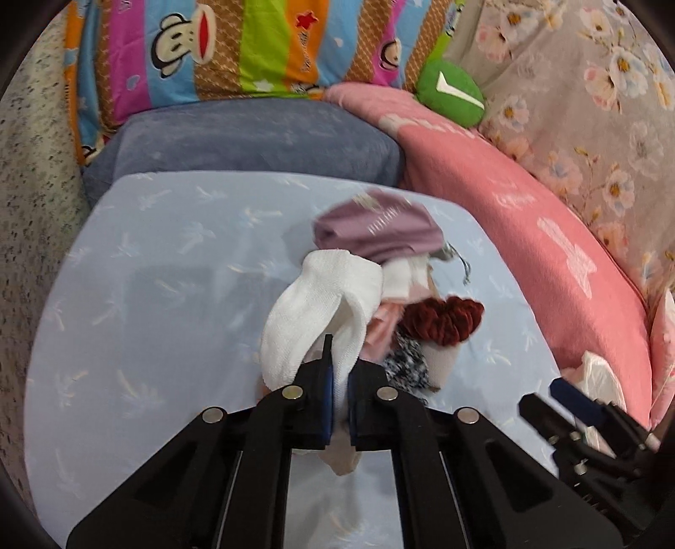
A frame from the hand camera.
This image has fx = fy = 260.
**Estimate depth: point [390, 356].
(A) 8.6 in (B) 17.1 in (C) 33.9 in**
A

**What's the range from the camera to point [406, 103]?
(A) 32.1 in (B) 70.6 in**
A

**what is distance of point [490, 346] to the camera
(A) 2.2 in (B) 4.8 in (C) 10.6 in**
C

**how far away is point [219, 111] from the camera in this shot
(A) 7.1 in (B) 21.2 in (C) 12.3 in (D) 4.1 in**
B

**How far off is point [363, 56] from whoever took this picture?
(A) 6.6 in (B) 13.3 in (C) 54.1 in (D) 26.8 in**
D

